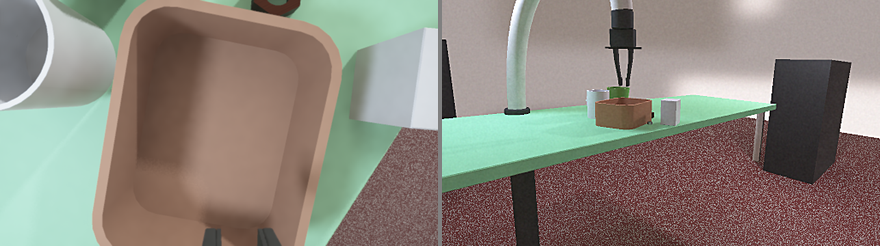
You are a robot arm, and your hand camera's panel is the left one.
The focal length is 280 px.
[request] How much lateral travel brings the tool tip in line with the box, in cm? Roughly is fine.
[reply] About 12 centimetres to the right, I think.
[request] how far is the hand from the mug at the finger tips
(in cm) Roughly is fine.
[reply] Around 14 centimetres to the mug.
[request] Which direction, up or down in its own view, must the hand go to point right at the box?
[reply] Up, as the camera sees it.
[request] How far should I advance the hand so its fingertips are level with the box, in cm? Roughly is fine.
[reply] 7 centimetres forward.
